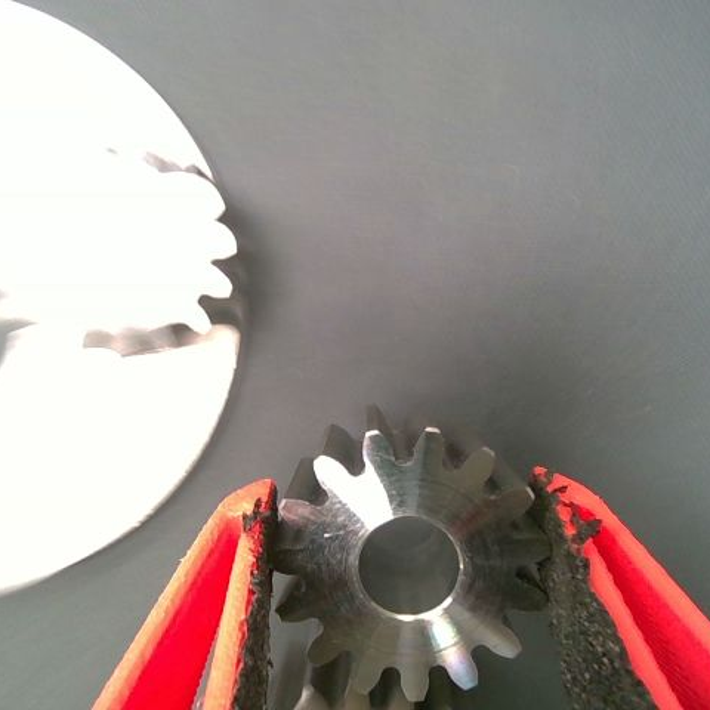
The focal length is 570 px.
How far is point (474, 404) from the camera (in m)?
0.14
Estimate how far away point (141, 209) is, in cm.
13.2
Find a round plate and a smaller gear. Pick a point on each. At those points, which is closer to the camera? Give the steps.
Round plate: pixel (98, 490), depth ≈ 13.8 cm
Smaller gear: pixel (407, 568), depth ≈ 8.4 cm
Comparison: 8.4 < 13.8
Closer to the camera: smaller gear
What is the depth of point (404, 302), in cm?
14.1
